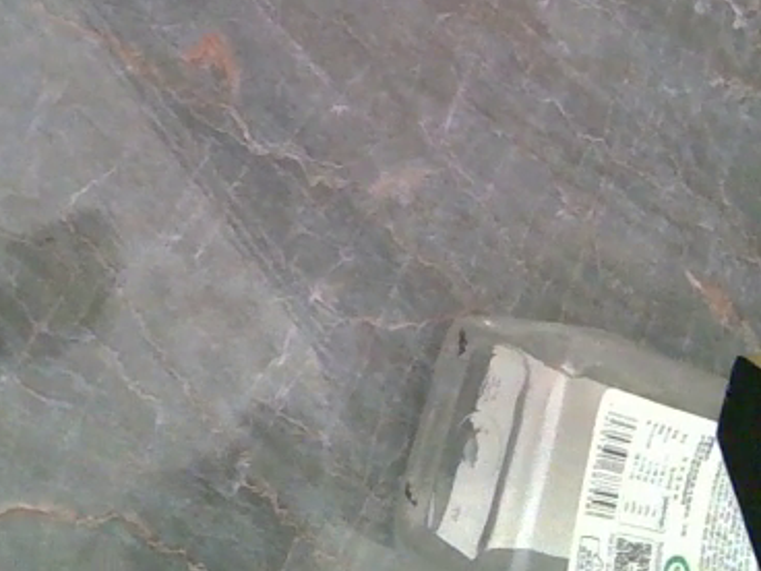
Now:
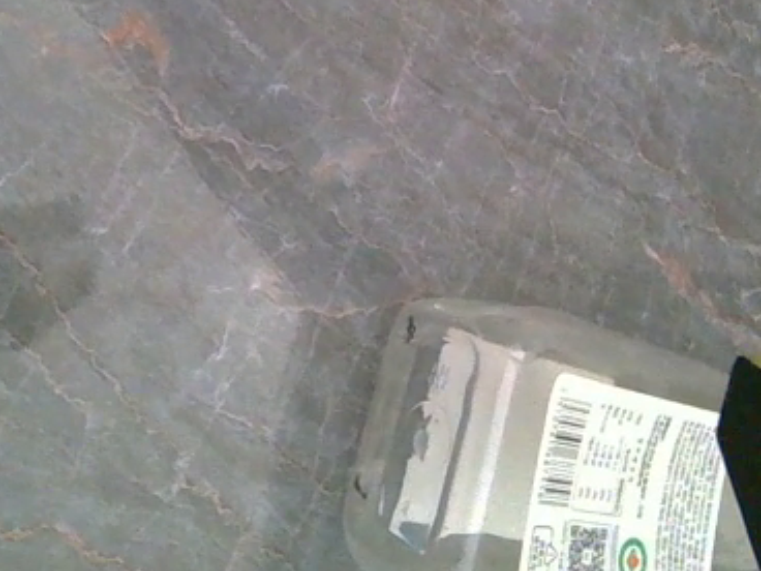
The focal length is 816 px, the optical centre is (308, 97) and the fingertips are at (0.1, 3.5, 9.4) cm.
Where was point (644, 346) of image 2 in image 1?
[687, 368]
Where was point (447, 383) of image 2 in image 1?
[497, 395]
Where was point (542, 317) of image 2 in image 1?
[590, 335]
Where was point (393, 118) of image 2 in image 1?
[447, 141]
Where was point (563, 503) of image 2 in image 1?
[609, 516]
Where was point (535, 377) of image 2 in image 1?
[582, 392]
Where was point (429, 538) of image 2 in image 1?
[478, 546]
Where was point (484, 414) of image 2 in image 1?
[533, 427]
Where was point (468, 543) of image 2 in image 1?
[516, 555]
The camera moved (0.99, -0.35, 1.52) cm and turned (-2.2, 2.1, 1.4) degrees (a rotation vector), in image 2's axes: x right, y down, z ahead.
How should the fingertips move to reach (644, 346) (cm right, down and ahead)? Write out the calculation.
In image 1: (687, 368)
Lens distortion: small
Without the rotation = (687, 368) rotated by (2.2, -2.1, -1.4) degrees = (653, 321)
Disparity in y = 321 - 346 = -25 px
Pixels from centre = 321 - 97 = 224 px
Depth = (focal length × move down - pixels from centre × move ahead) / disparity = (816 × (-0.35) - 224 × 1.52) / (-25) = (-285.6 - 340.48) / (-25) = -626.08 / (-25) = 25.0 cm
Right of the camera = (x - centre x) × depth / focal length = (644 - 308) × 25.0 / 816 = 10.3 cm
Down from the camera = (y - centre y) × depth / focal length = (346 - 97) × 25.0 / 816 = 7.6 cm
Offset = (right, down, depth) - fingertips = (10.3, 7.6, 25.0) - (0.1, 3.5, 9.4) = (10.2, 4.1, 15.6) cm
Between the fingers? no
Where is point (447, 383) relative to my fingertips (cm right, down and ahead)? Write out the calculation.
In image 1: (497, 395)
Lens distortion: small
Without the rotation = (497, 395) rotated by (2.2, -2.1, -1.4) degrees = (470, 354)
Disparity in y = 354 - 383 = -29 px
Pixels from centre = 354 - 97 = 257 px
Depth = (focal length × move down - pixels from centre × move ahead) / disparity = (816 × (-0.35) - 257 × 1.52) / (-29) = (-285.6 - 390.64) / (-29) = -676.24 / (-29) = 23.3 cm
Right of the camera = (x - centre x) × depth / focal length = (447 - 308) × 23.3 / 816 = 4.0 cm
Down from the camera = (y - centre y) × depth / focal length = (383 - 97) × 23.3 / 816 = 8.2 cm
Offset = (right, down, depth) - fingertips = (4.0, 8.2, 23.3) - (0.1, 3.5, 9.4) = (3.9, 4.7, 13.9) cm
Between the fingers? no
